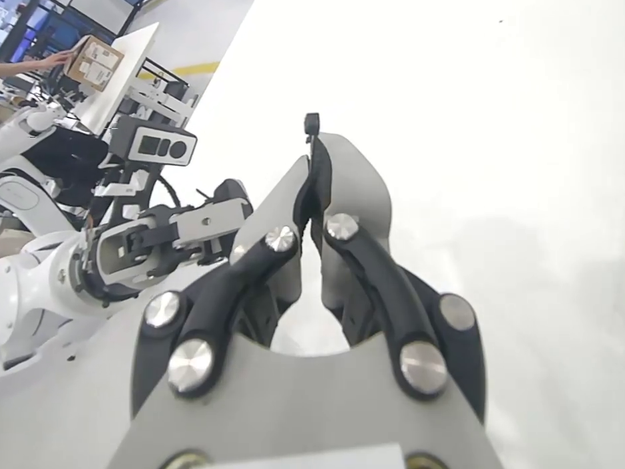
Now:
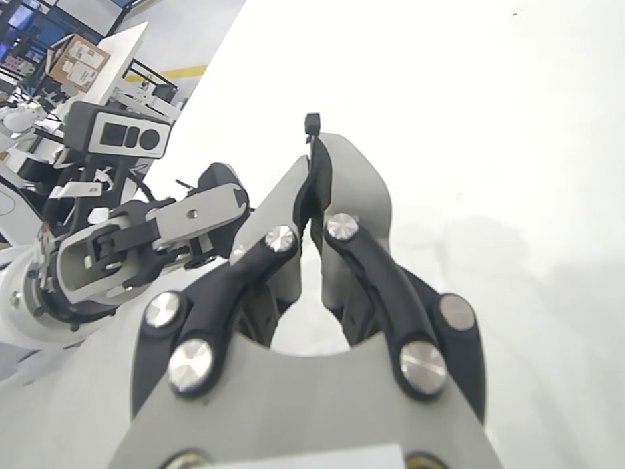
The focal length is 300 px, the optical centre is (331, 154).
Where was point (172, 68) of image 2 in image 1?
[183, 65]
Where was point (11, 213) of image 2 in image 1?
[35, 207]
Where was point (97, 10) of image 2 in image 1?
[109, 8]
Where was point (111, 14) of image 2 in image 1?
[122, 12]
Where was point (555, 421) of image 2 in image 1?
[525, 393]
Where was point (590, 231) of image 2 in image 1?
[564, 226]
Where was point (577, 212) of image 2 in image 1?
[554, 208]
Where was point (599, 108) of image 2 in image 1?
[579, 112]
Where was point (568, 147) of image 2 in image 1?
[549, 149]
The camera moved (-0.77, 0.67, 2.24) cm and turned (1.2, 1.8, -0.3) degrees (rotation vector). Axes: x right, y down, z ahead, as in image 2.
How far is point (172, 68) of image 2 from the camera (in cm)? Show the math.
Match in image 1: (183, 65)
Lens distortion: small
With the camera's turn undone = (183, 65) rotated by (-1.2, -1.8, 0.3) degrees = (172, 70)
Parallax in y = 70 - 68 = 2 px, too small to triangulate
Estimated depth: about 265.0 cm
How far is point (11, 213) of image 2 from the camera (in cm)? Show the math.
Match in image 1: (35, 207)
Lens distortion: small
With the camera's turn undone = (35, 207) rotated by (-1.2, -1.8, 0.3) degrees = (14, 214)
Parallax in x = 14 - 11 = 3 px, too small to triangulate
Estimated depth: about 112.1 cm
